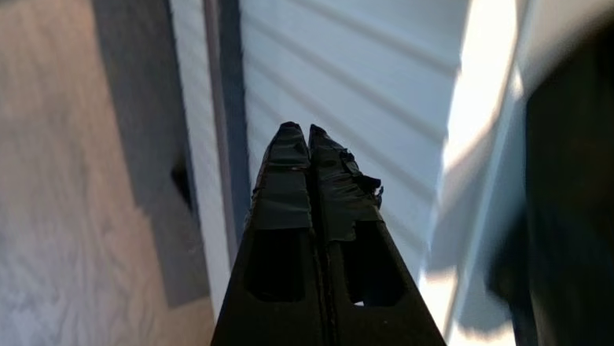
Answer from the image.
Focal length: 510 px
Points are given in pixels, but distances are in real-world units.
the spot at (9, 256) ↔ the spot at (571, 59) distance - 0.587 m
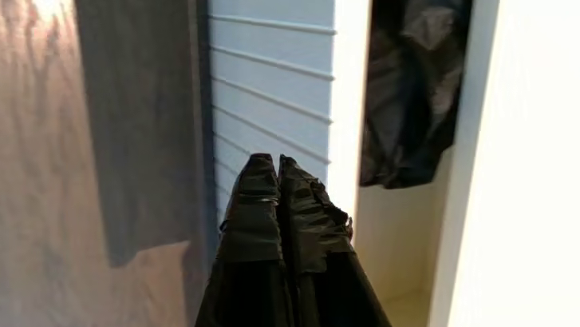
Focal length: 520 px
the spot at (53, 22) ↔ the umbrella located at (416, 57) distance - 0.418 m
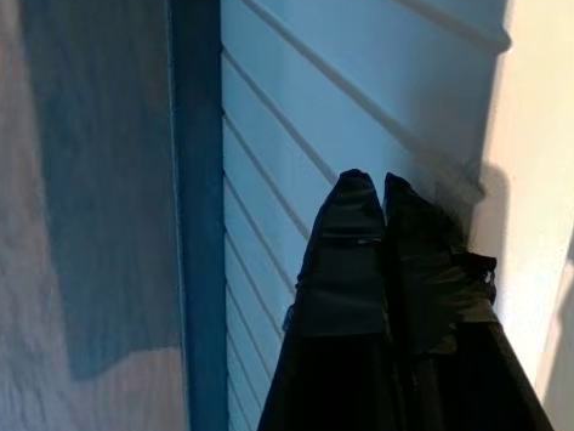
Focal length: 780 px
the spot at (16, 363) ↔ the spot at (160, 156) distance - 0.192 m
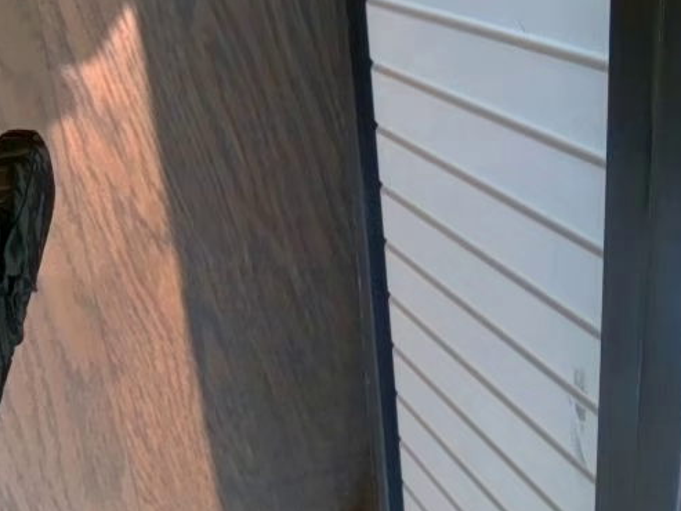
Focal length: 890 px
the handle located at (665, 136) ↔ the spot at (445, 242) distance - 0.111 m
